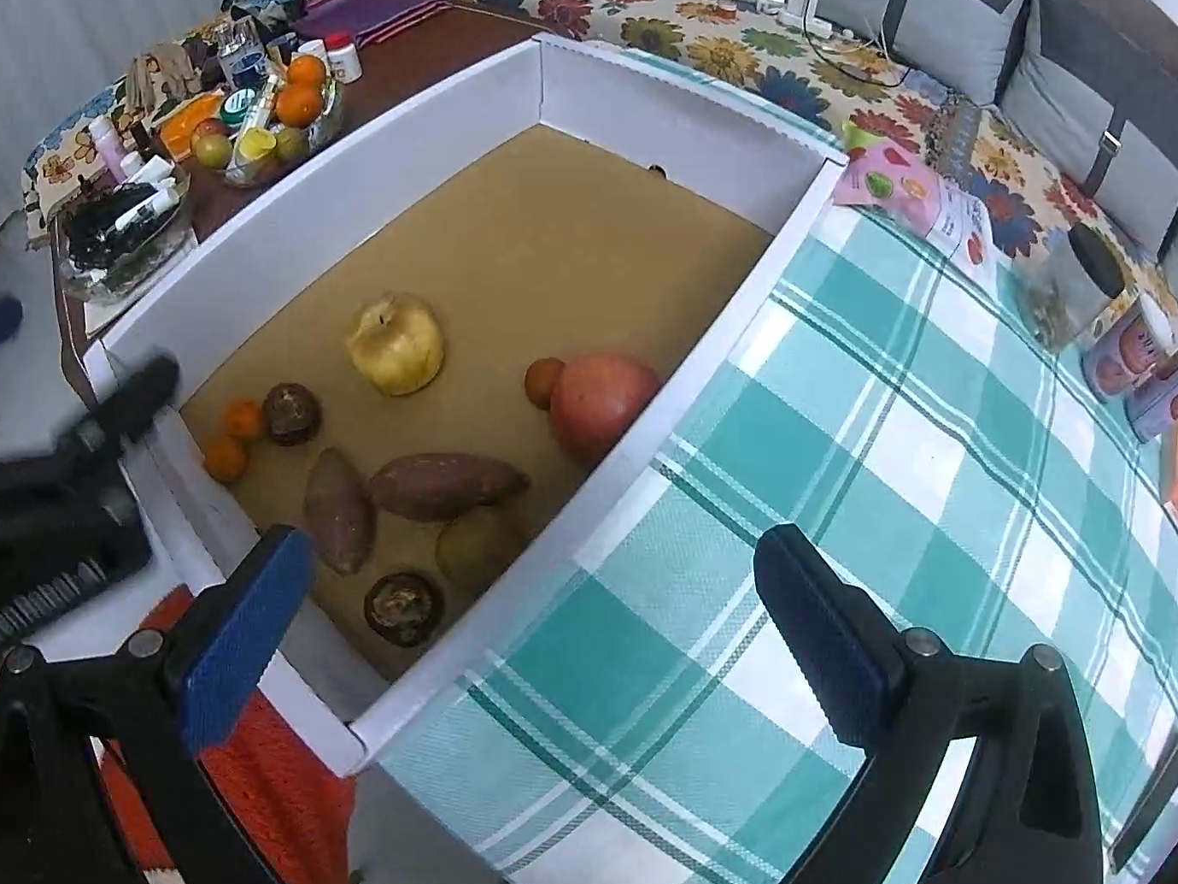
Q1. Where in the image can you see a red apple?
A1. [600, 405]

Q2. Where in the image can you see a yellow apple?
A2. [399, 345]

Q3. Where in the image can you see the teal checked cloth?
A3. [907, 474]

